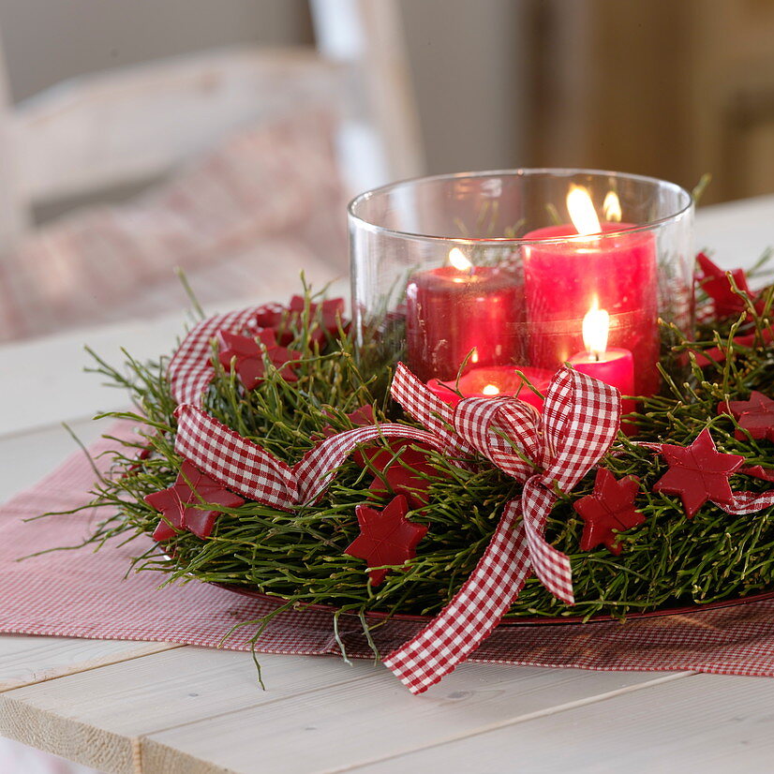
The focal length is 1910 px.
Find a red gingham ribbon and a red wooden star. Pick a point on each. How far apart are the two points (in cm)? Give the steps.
Red gingham ribbon: at (542, 476), depth ≈ 77.8 cm
Red wooden star: at (772, 421), depth ≈ 81.9 cm
Offset in the image plane ≈ 10.2 cm
Depth offset = 81.9 - 77.8 = 4.1 cm
Straight-line distance = sqrt(offset in the image plane^2 + depth offset^2) = sqrt(10.2^2 + 4.1^2) = 11.0 cm
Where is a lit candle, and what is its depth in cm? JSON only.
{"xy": [594, 280], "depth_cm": 83.3}
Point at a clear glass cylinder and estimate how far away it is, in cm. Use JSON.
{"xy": [524, 275], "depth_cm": 83.2}
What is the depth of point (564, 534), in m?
0.78
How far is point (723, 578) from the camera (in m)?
0.80
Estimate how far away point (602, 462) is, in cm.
79.4
